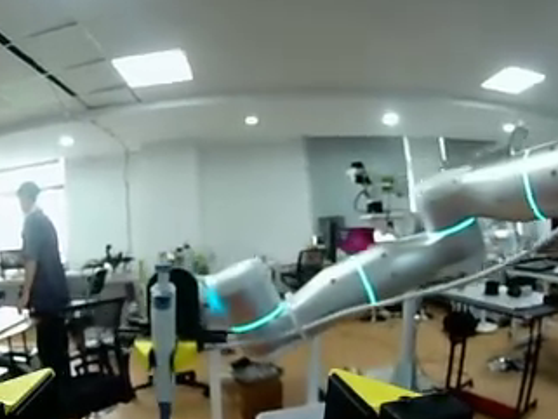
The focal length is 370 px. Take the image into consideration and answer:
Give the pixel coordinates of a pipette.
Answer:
(164, 346)

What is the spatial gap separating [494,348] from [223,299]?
11.461ft

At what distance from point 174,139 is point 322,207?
2348 millimetres

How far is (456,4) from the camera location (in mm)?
2148

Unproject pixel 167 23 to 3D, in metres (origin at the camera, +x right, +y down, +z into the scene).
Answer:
(-0.694, -1.308, 2.246)

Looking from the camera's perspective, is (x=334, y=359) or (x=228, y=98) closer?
(x=334, y=359)

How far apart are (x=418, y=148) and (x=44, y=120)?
5.395 m

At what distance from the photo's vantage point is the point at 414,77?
3573mm

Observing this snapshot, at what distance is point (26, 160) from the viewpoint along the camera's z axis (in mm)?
4545

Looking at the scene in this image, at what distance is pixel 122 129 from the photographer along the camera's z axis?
13.575ft

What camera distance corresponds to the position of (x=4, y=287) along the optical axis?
4.061m

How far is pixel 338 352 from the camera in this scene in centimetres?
338.1

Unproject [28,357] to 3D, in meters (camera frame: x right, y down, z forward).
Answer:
(-1.594, 0.969, 1.858)

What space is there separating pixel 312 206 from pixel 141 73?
3212mm

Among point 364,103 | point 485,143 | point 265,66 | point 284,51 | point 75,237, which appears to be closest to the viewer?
point 284,51

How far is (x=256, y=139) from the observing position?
533.4 cm

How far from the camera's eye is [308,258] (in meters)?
4.800

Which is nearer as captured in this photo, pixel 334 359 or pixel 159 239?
pixel 334 359
